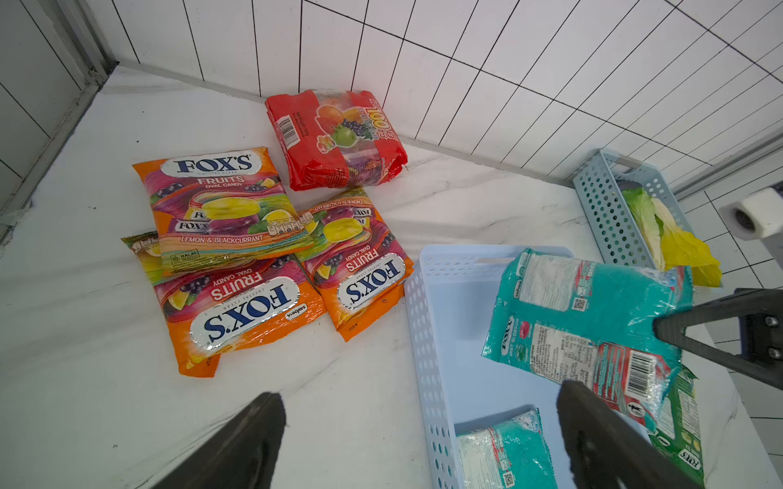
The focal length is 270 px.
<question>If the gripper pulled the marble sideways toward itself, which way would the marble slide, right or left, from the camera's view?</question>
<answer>Right</answer>
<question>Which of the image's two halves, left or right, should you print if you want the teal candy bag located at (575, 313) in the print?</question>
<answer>Right</answer>
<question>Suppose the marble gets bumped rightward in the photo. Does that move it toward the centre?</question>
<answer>Yes</answer>
